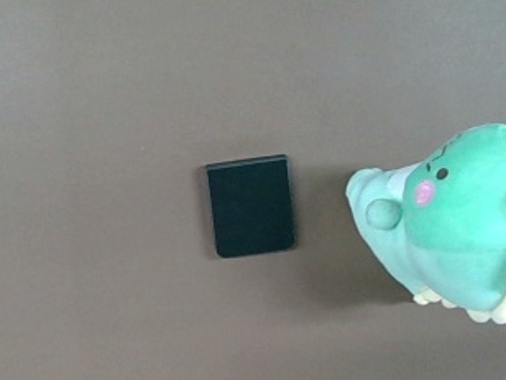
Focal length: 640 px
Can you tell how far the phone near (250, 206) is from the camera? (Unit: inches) 22.4 inches
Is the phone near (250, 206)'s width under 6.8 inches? yes
